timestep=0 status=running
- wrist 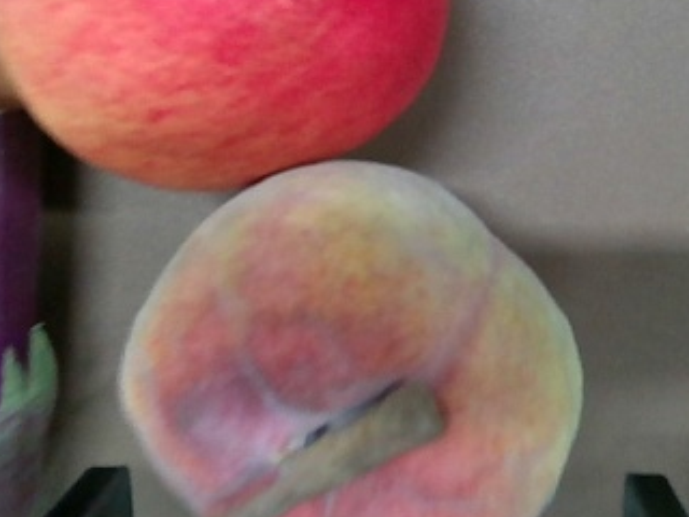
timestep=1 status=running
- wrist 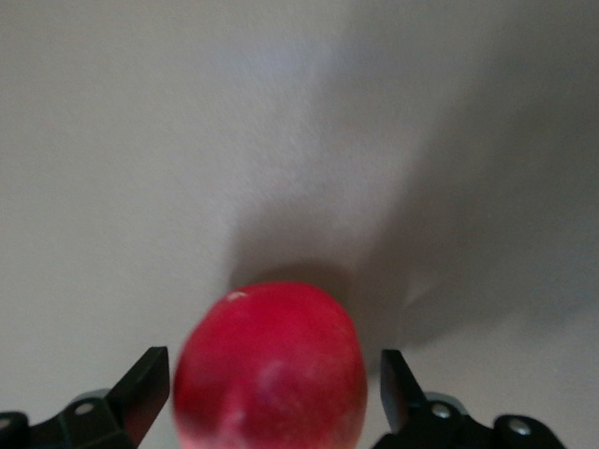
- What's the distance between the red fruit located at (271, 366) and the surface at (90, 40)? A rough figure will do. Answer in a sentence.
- In the real scene, the red fruit located at (271, 366) and the surface at (90, 40) are separated by 16cm, point to point.
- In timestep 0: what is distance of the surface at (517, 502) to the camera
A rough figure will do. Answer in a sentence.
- The surface at (517, 502) appears at a camera distance of 13cm.
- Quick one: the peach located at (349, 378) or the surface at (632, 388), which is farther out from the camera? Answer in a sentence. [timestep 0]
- Between the peach located at (349, 378) and the surface at (632, 388), the one that lies farther from the camera is the surface at (632, 388).
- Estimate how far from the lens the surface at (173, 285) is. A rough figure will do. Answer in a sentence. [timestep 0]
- The range from the camera to the surface at (173, 285) is 14cm.
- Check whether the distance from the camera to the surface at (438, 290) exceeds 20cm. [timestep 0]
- nope
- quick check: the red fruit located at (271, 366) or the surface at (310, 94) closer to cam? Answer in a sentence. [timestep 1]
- The nearer to the camera, of the red fruit located at (271, 366) and the surface at (310, 94), is the red fruit located at (271, 366).
